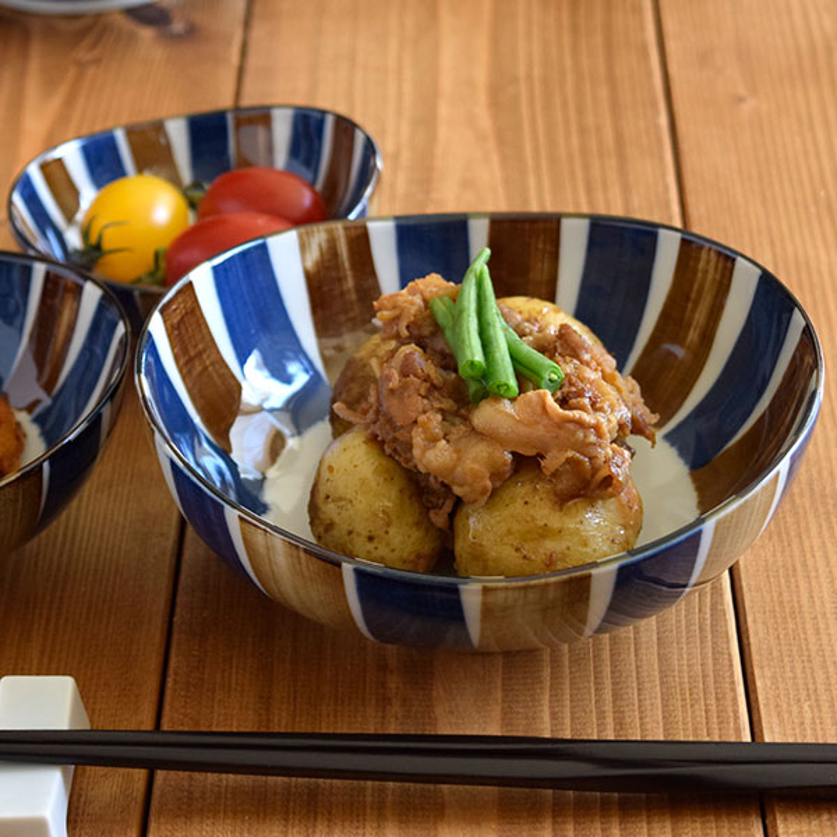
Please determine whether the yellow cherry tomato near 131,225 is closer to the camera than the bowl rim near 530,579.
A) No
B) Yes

A

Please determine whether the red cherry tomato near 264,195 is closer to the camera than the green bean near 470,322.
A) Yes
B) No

B

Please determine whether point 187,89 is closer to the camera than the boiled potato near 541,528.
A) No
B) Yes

A

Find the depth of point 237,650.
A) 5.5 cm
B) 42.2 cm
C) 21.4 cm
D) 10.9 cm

B

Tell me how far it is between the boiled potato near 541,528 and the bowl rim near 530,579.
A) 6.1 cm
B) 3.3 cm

B

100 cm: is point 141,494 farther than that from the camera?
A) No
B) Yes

A

